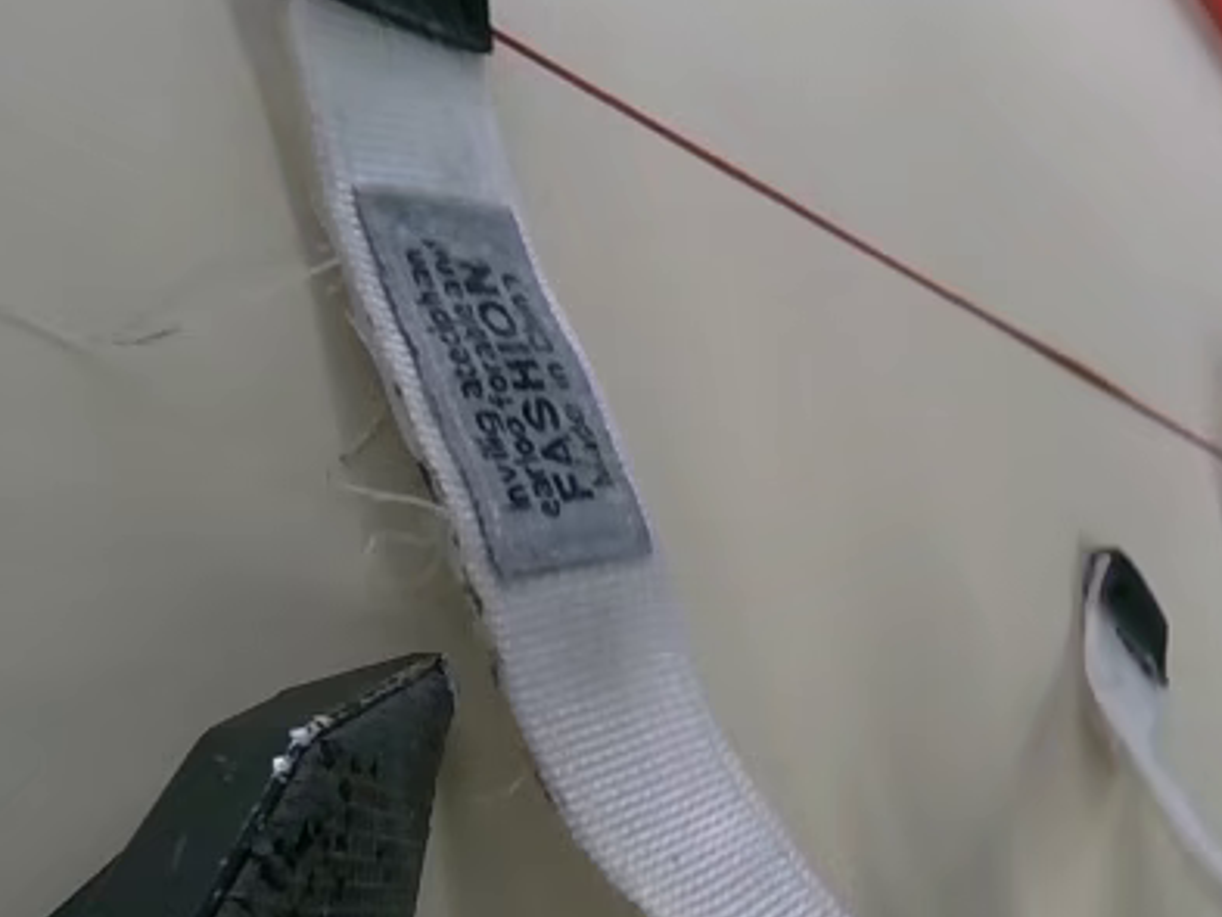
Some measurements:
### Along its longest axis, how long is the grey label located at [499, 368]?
It's 3.8 cm long.

